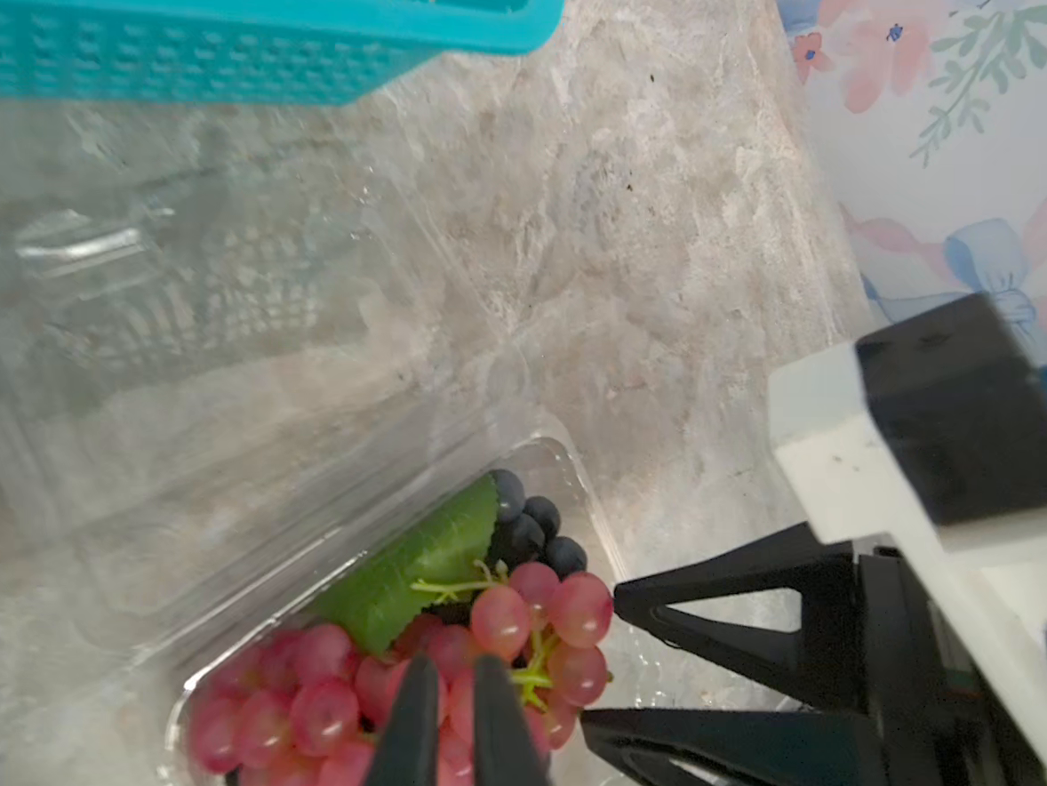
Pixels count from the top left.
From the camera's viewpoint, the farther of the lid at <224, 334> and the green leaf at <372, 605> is the lid.
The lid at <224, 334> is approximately 18.3 cm in width.
